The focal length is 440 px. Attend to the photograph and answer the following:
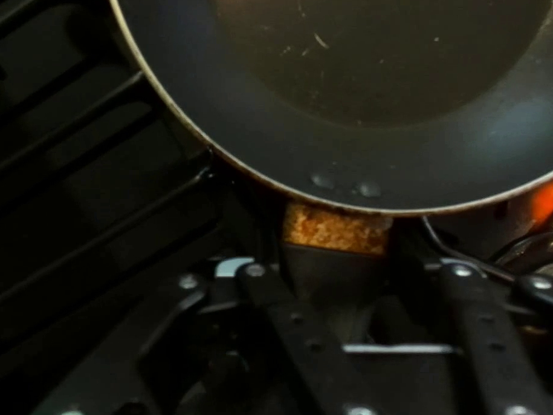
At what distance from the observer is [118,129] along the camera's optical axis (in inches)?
10.33

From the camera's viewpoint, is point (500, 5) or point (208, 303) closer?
point (208, 303)

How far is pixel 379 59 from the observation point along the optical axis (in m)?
0.183

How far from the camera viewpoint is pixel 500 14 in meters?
0.180

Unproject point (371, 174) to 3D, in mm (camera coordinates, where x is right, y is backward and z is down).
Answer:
(35, -168, -12)

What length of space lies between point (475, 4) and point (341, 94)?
6.2 cm

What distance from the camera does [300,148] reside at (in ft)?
0.564

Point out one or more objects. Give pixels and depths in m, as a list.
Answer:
- black handle [327, 273]: 0.163 m
- mottled copper-orange collar [336, 232]: 0.162 m

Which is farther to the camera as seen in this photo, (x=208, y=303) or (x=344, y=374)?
(x=208, y=303)

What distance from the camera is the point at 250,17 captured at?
0.587ft

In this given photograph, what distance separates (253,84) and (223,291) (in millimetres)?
92

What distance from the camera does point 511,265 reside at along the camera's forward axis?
0.265 meters

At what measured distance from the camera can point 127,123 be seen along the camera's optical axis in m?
0.262

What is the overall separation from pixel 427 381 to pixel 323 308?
0.245 ft

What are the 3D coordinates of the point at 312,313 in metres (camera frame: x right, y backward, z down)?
(0.008, -0.100, 0.024)

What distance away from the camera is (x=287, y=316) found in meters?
0.098

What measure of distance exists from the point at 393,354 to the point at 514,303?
0.047 meters

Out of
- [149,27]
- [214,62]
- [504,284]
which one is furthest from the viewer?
[504,284]
